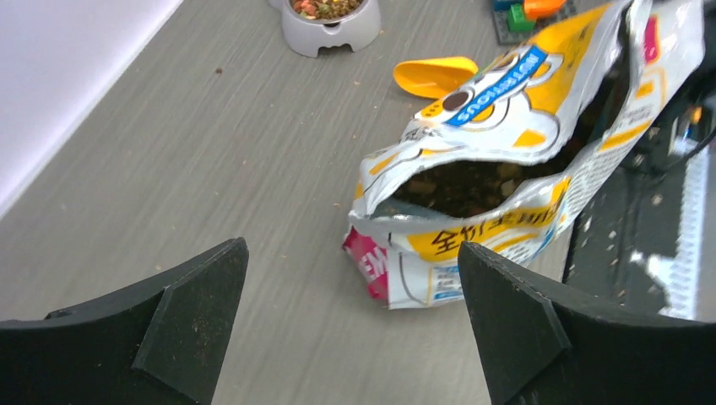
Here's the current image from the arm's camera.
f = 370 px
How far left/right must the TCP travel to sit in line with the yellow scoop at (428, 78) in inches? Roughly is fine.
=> right 4 inches
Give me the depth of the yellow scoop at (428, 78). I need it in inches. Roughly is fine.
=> 20 inches
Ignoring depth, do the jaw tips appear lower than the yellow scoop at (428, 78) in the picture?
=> yes
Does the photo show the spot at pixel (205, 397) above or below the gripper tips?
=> below
